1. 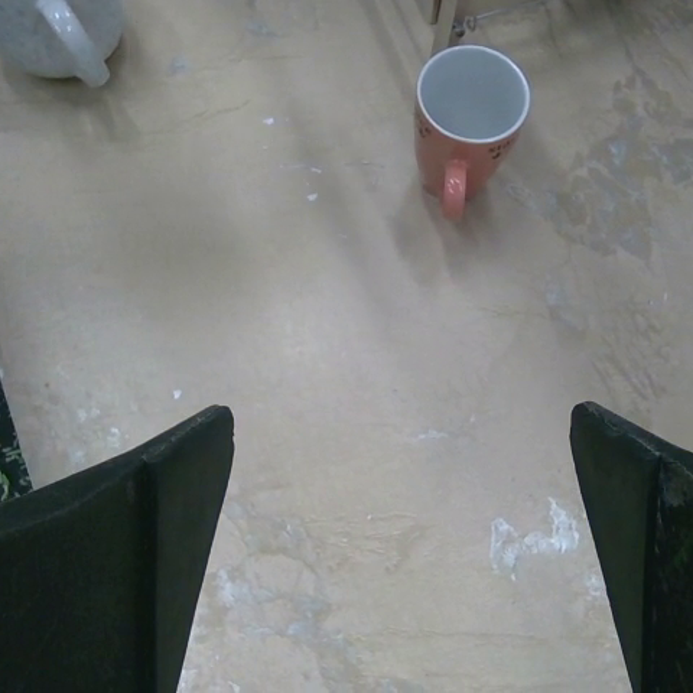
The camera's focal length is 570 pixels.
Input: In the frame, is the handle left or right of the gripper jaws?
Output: right
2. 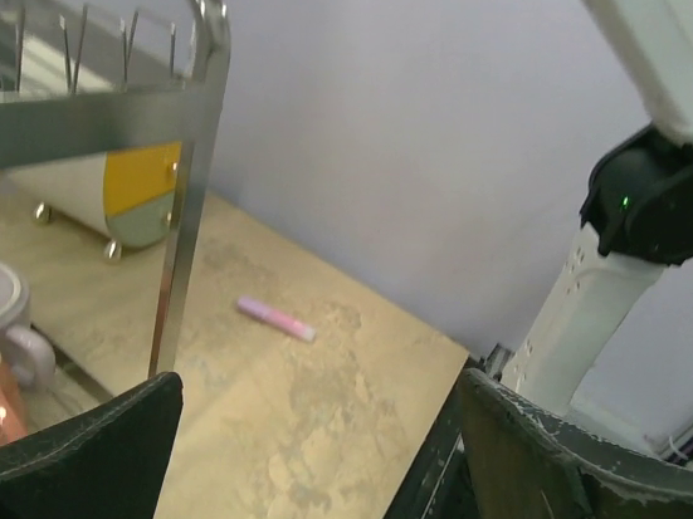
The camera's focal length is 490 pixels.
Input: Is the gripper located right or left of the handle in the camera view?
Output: right
